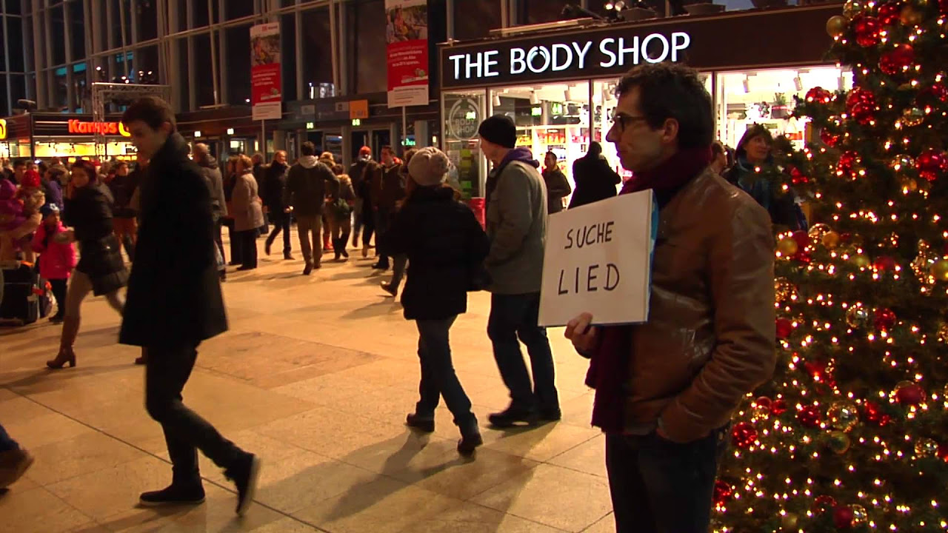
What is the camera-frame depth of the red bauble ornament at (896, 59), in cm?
291.6
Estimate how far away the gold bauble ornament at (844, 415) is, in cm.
297.1
